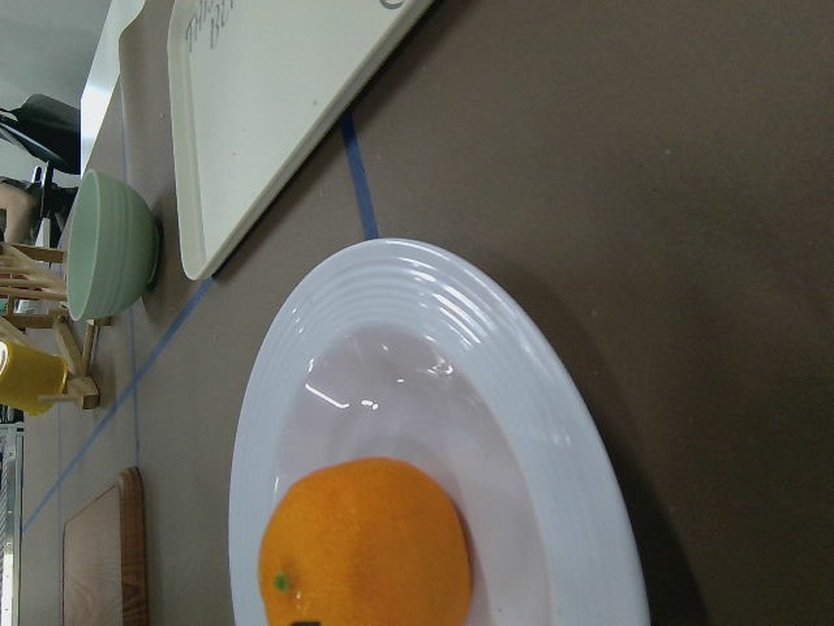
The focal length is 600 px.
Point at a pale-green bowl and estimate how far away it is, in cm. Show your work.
Pixel: (114, 238)
Edge pixels: (112, 178), (112, 314)
Apparent span = 314 - 178 = 136 px
Real span ≈ 11.8 cm
Depth = focal length × real span / apparent span = 600 × 11.8 / 136 = 52.1 cm
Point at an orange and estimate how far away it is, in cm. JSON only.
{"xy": [362, 544], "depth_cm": 18.1}
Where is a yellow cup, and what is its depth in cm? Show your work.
Pixel: (33, 372)
Edge pixels: (18, 408), (36, 349)
Apparent span = √((36 - 18)² + (408 - 349)²) = 62 px
Real span ≈ 6.9 cm
Depth = focal length × real span / apparent span = 600 × 6.9 / 62 = 66.8 cm
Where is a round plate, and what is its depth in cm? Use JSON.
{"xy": [398, 355], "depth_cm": 21.8}
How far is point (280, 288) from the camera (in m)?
0.347
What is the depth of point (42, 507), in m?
0.967
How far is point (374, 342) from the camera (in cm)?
22.4
